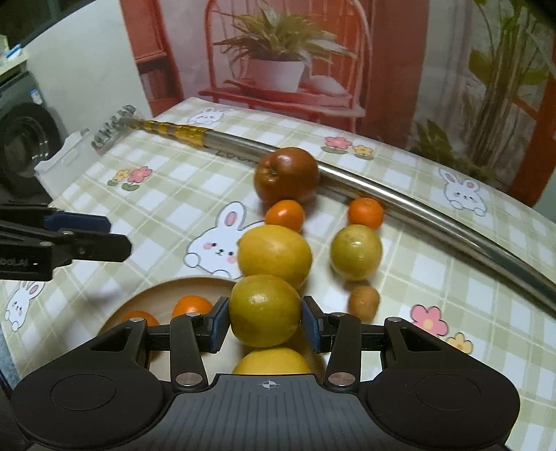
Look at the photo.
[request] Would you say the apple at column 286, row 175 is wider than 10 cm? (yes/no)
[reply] no
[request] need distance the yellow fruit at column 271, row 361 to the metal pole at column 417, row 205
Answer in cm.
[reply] Around 20.8 cm, point to point.
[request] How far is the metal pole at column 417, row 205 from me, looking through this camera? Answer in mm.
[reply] Roughly 233 mm.
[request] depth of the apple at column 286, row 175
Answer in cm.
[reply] It's 23.9 cm away.
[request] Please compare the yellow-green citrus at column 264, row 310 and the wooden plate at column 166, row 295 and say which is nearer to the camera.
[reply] Pretty sure it's the yellow-green citrus.
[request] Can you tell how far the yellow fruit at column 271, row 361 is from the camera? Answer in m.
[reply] The depth is 0.137 m.
